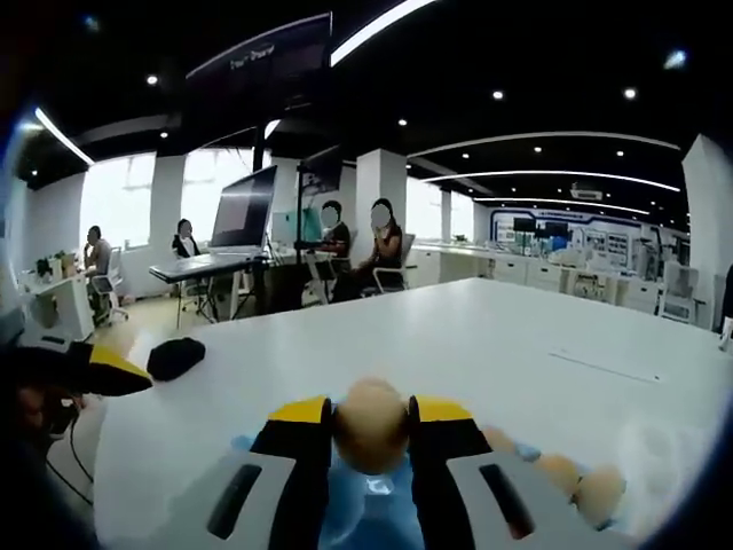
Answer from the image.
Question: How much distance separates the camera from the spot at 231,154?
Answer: Roughly 350.3 cm from the viewpoint.

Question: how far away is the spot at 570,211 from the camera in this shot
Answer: Around 473.7 cm.

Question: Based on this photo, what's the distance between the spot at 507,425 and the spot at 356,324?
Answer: Just about 33.0 cm.

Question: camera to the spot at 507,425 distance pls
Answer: Around 18.0 cm.

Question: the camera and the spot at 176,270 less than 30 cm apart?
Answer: Nope.

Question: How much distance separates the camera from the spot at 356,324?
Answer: Around 46.2 cm.

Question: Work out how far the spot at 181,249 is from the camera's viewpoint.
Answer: Around 166.0 cm.

